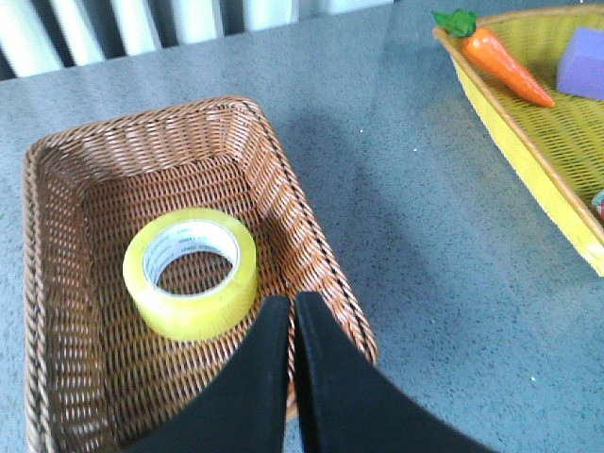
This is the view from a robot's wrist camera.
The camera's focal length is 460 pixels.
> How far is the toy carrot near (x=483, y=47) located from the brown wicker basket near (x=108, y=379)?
The straight-line distance between the toy carrot near (x=483, y=47) and the brown wicker basket near (x=108, y=379) is 54.2 cm.
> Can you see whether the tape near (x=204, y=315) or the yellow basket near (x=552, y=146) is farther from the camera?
Looking at the tape near (x=204, y=315) and the yellow basket near (x=552, y=146), the one further back is the yellow basket.
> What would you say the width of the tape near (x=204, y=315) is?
The width of the tape near (x=204, y=315) is 10.7 cm.
